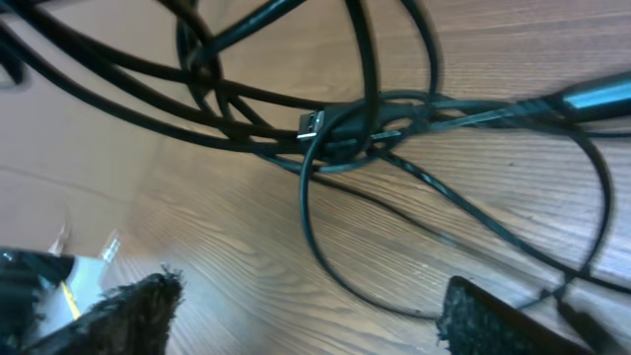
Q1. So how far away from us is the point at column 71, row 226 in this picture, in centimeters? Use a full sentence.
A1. The estimated depth of the point at column 71, row 226 from the camera is 71.4 centimeters.

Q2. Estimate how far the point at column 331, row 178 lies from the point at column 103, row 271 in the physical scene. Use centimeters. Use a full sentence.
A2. Measured point to point, the point at column 103, row 271 and the point at column 331, row 178 are 65.9 centimeters apart.

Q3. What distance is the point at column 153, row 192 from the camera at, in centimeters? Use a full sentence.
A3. From the viewpoint of this photo, the point at column 153, row 192 is 74.5 centimeters away.

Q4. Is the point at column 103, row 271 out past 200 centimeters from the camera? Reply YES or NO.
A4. NO

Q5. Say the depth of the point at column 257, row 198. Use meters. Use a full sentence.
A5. In camera coordinates, the point at column 257, row 198 has a depth of 0.526 meters.

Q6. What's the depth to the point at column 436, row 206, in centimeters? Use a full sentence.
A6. Relative to the camera, the point at column 436, row 206 sits at a depth of 35.2 centimeters.

